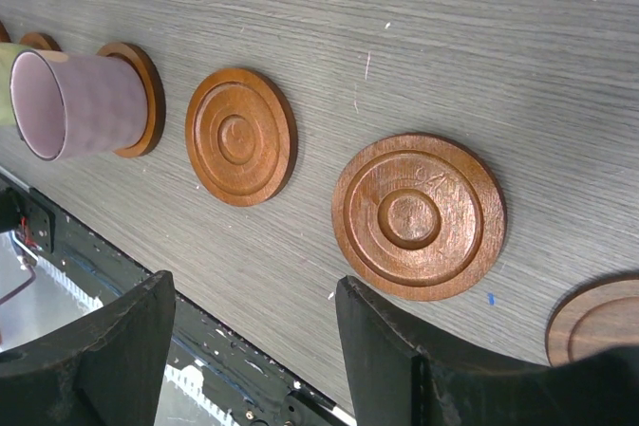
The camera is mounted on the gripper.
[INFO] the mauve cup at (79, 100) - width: 5 in
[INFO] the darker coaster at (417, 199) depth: 10 in
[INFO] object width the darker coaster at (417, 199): 4 in
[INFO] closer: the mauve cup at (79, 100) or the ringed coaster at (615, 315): the ringed coaster
